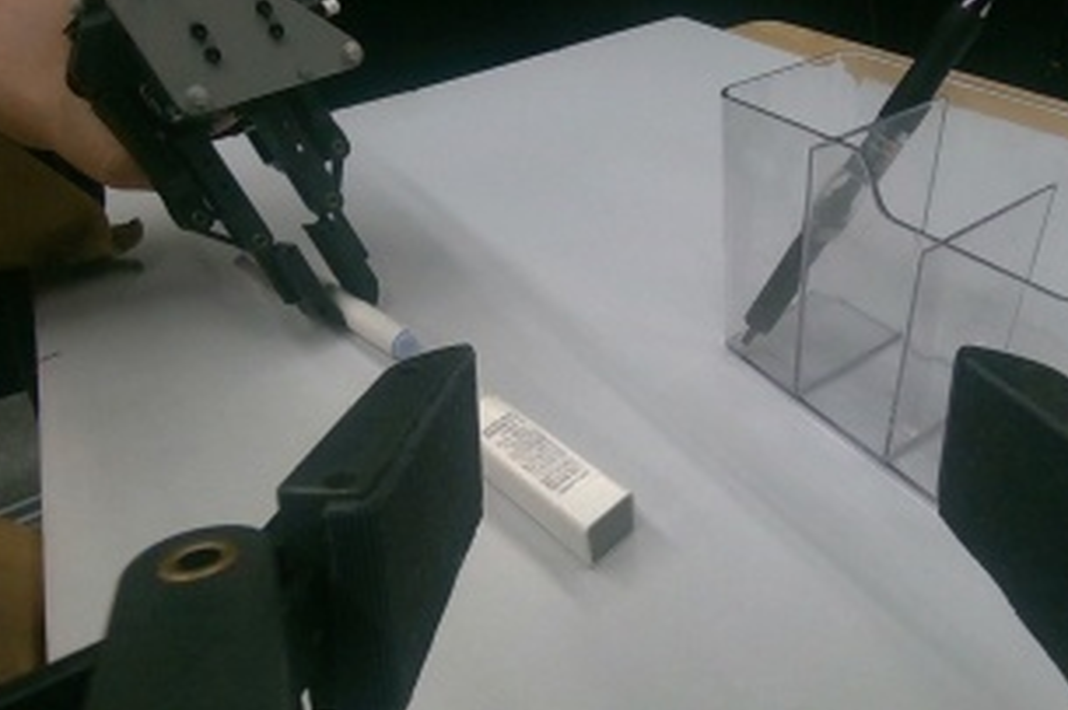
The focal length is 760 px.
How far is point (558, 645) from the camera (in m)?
0.203
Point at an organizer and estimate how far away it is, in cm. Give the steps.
Location: (1013, 239)
Edges: (882, 462), (993, 90)
Size in the image = sqrt((993 - 882)^2 + (462 - 90)^2) = 388 px
True size ≈ 11.9 cm
Distance = focal length * true size / size in the image = 760 * 11.9 / 388 = 23.3 cm
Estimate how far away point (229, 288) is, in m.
0.357
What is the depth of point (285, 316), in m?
0.337
